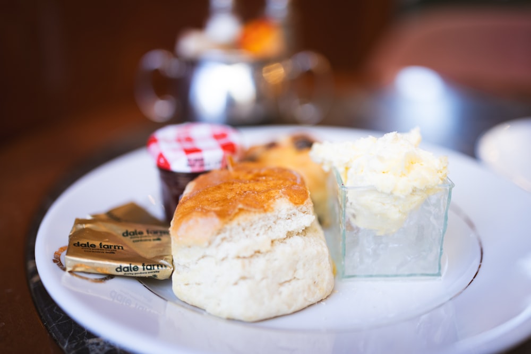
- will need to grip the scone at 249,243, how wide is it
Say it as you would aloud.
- Six centimetres.
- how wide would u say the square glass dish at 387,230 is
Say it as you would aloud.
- Five centimetres.
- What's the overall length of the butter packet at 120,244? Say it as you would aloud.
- Four centimetres.
